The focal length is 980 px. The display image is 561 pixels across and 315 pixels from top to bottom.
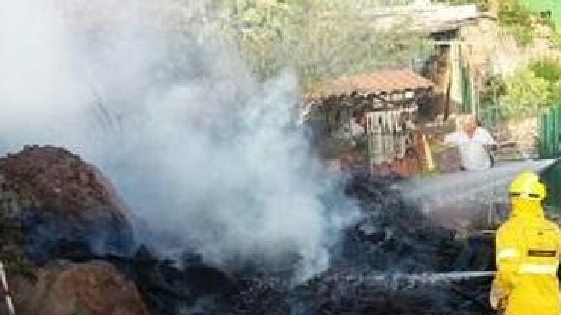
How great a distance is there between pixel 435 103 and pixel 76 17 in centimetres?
796

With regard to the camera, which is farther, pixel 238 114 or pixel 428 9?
pixel 428 9

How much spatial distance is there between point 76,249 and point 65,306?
5.91 feet

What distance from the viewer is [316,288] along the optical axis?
878 centimetres

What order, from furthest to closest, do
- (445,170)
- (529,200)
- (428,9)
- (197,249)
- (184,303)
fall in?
(428,9)
(445,170)
(197,249)
(184,303)
(529,200)

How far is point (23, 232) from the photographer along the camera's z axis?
316 inches

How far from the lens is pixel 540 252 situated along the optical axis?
577cm

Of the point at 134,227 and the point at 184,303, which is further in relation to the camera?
the point at 134,227

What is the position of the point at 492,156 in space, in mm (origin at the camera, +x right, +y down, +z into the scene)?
(3226, -15, 14826)

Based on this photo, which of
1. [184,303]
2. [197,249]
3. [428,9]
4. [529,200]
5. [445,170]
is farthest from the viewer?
[428,9]

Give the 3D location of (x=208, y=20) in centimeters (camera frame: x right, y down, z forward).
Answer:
(-142, -273, 2012)

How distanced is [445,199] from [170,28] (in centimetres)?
904

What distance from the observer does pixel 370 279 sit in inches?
356

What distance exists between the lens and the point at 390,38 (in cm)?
2058

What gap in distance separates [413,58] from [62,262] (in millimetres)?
14756

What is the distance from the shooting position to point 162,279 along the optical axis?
8.22m

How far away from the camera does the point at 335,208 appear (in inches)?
443

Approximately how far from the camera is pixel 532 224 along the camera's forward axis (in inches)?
230

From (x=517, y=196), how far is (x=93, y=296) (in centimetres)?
300

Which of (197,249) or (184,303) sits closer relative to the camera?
(184,303)

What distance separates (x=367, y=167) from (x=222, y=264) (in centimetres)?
758

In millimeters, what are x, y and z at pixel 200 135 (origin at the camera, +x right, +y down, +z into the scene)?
(-1115, -301, 14038)

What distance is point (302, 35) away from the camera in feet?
65.2
